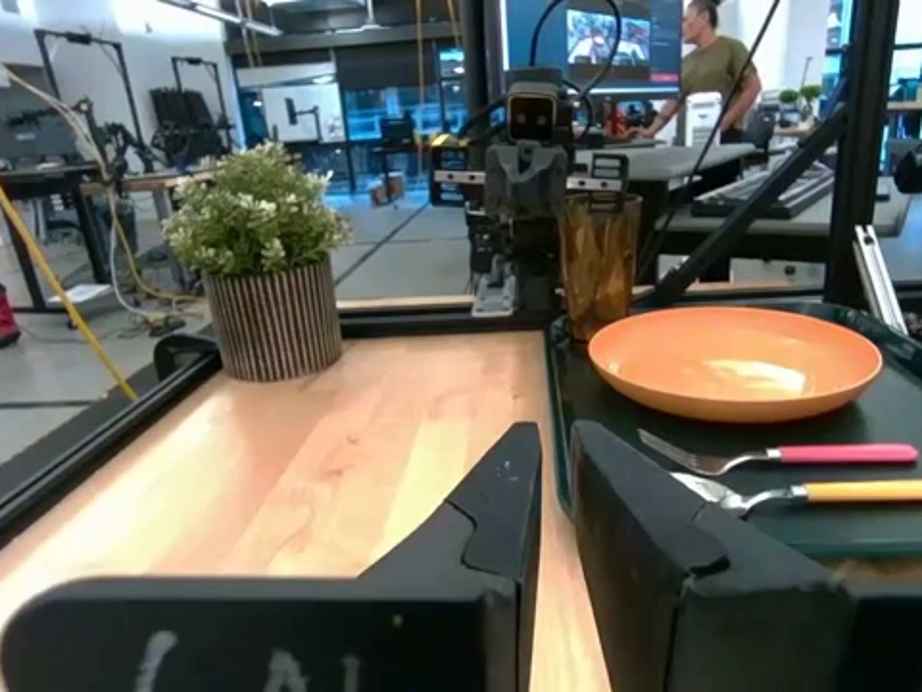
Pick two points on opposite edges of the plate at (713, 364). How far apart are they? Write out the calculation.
Physical size ≈ 23.2 cm
Edges: (596, 365), (880, 365)
Size in pixels = 880 - 596 = 284 px
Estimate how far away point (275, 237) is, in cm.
59.6
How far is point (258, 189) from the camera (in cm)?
59.6
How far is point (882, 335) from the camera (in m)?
0.619
